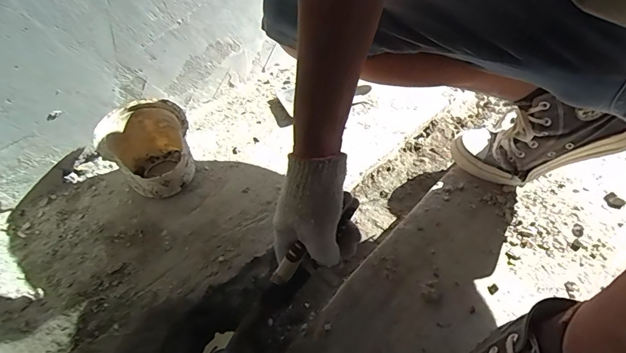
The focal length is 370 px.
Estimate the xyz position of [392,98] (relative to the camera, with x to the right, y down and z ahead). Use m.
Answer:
(0.146, -0.143, 0.691)

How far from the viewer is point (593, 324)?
0.235 meters

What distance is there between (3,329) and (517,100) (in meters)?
0.651

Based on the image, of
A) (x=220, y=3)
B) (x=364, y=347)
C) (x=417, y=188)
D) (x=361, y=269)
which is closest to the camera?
(x=364, y=347)

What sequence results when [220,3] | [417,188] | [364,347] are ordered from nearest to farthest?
[364,347] < [220,3] < [417,188]

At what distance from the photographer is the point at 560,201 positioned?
55.8 centimetres

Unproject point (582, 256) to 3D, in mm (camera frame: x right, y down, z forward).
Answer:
(361, 107, 502)

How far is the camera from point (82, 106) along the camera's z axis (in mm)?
491

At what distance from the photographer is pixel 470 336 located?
0.432m

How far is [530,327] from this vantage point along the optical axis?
30.6cm

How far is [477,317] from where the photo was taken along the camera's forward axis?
44.5cm

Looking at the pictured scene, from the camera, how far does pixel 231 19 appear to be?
588 mm

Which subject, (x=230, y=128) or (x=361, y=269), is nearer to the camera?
(x=361, y=269)

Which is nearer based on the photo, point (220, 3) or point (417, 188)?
point (220, 3)

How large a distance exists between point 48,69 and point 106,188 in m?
0.177

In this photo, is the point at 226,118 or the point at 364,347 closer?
the point at 364,347

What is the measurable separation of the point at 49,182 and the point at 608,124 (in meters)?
0.734

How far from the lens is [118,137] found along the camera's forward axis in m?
0.515

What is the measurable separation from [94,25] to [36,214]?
26.2cm

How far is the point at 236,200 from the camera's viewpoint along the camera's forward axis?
54.0cm

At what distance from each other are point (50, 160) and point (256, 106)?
31.7cm

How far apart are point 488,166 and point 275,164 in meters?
0.323

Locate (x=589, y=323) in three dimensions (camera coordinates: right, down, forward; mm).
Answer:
(177, 94, 239)
